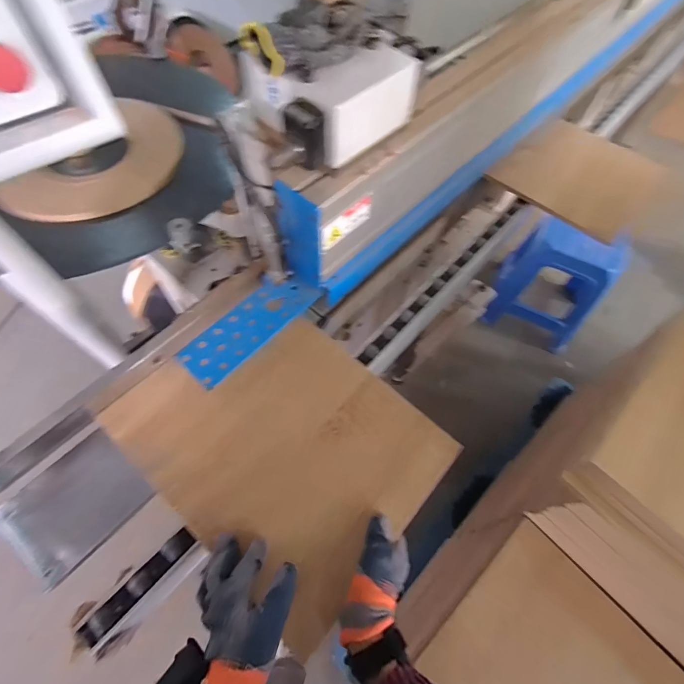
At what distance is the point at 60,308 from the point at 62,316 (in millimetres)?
13

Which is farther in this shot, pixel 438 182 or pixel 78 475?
pixel 438 182

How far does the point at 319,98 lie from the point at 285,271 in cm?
25.0

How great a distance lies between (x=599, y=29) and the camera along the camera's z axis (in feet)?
2.682

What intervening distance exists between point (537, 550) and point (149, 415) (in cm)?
69.3

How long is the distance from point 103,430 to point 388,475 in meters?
0.414

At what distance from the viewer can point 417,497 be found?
0.517 m

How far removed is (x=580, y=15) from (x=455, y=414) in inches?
49.72

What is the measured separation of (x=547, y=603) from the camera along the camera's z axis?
660mm

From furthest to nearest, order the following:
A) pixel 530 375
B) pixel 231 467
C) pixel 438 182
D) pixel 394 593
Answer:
pixel 530 375, pixel 438 182, pixel 231 467, pixel 394 593

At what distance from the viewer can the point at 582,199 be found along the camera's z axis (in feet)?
2.802

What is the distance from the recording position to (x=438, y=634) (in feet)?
2.083

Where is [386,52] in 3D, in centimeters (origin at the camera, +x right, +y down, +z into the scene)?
(5.4, -35.1, 44.9)

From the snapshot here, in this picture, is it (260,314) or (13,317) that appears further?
(13,317)

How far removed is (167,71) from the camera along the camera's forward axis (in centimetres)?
112.3

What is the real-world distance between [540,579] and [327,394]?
0.511 m

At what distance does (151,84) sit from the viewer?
111.8 centimetres

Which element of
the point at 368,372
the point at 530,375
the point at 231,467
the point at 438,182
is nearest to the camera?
the point at 231,467

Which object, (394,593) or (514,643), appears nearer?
(394,593)

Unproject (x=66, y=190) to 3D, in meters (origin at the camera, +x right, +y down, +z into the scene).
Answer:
(-0.555, -0.307, 0.768)

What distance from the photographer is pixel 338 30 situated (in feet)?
1.466

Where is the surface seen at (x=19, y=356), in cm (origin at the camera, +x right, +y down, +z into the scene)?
(-124.4, 5.5, 149.0)

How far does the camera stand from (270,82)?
0.439 m
